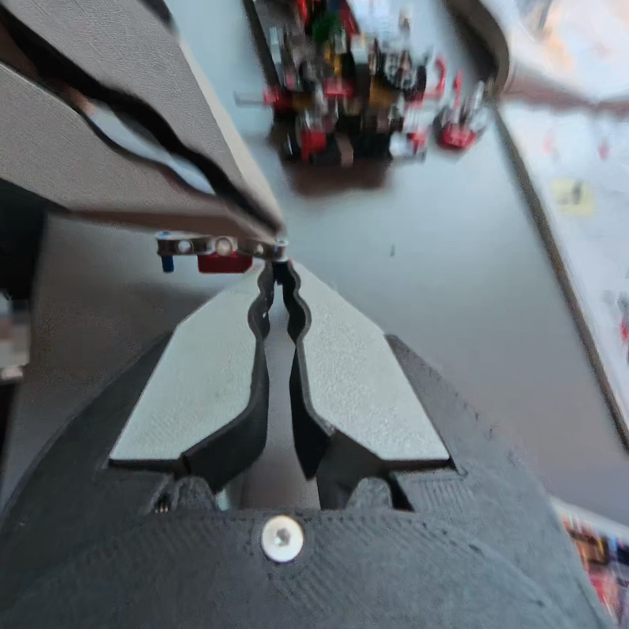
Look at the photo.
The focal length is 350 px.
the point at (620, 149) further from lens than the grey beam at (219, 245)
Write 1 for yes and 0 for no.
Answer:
1
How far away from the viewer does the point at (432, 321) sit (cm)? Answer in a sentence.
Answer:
From where the picture was taken, the point at (432, 321) is about 19.5 cm away.
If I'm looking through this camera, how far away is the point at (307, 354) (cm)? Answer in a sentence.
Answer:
In camera coordinates, the point at (307, 354) has a depth of 8.9 cm.
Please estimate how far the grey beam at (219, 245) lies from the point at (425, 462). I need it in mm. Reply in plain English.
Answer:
Straight-line distance, the grey beam at (219, 245) to the point at (425, 462): 84 mm.
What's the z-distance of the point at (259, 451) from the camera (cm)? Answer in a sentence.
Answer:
In this image, the depth of the point at (259, 451) is roughly 7.7 cm.
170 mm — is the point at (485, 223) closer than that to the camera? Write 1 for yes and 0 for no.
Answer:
0
